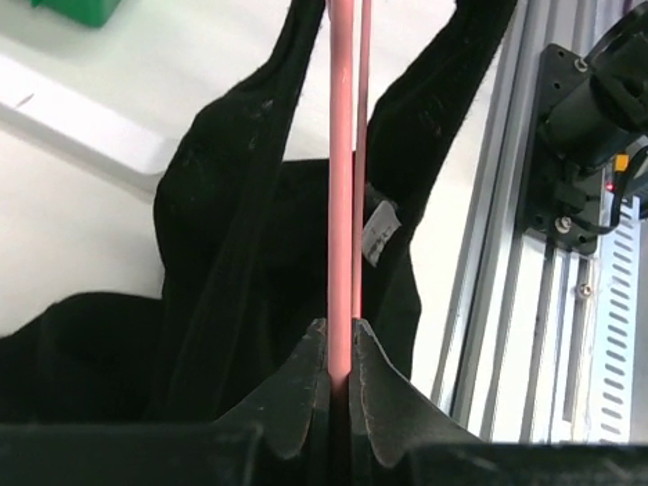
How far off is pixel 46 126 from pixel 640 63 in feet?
1.183

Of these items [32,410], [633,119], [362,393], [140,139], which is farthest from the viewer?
[633,119]

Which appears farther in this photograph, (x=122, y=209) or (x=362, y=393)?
(x=122, y=209)

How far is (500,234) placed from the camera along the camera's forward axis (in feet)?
1.343

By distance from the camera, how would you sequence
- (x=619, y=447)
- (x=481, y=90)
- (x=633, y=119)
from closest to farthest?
(x=619, y=447) < (x=633, y=119) < (x=481, y=90)

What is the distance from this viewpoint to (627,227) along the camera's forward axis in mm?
451

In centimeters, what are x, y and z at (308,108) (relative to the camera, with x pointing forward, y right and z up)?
(39.6, -1.1, 9.7)

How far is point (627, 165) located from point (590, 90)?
0.338ft

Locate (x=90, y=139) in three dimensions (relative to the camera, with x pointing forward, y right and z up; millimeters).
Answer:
(317, -135, 60)

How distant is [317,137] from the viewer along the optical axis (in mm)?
389

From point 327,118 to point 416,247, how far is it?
11.4 cm

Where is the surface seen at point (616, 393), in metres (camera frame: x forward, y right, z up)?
(0.386, 0.216, -0.111)

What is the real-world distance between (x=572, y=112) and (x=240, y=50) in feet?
0.835

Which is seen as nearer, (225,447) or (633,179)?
(225,447)

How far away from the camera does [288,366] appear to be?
10.9 centimetres

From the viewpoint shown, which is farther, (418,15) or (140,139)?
(418,15)

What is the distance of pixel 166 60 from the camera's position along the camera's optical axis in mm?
374

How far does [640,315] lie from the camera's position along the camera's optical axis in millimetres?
421

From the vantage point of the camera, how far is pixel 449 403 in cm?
34.9

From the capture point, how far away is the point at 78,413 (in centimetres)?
24.6

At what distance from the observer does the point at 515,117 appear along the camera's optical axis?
45.9 centimetres

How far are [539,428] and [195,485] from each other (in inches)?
14.85

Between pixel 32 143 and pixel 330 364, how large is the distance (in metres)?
0.290
